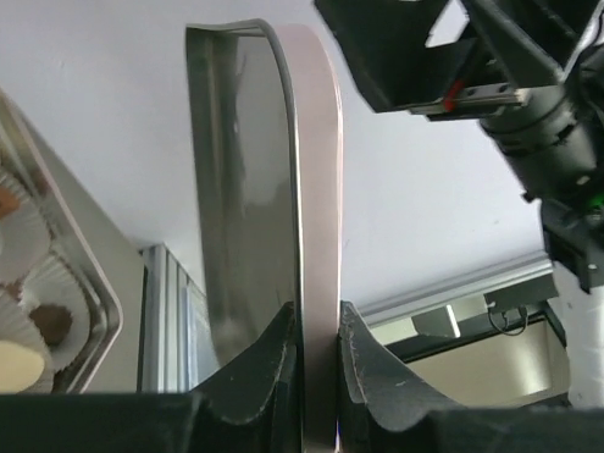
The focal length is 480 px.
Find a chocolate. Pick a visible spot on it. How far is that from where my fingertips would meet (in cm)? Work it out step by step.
Where the fingertips would meet: at (318, 311), depth ≈ 14.9 cm
Chocolate: at (53, 319), depth ≈ 31.5 cm
Forward = object depth − fingertip depth = 31.5 − 14.9 = 16.6 cm
Right of the fingertips ≈ -17.5 cm
Down from the fingertips ≈ 2.7 cm
Straight-line distance = √(forward² + right² + down²) = √(16.6² + (-17.5)² + 2.7²) = 24.3 cm
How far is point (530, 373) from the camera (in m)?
3.957
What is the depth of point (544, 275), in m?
0.896
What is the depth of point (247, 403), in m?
0.071
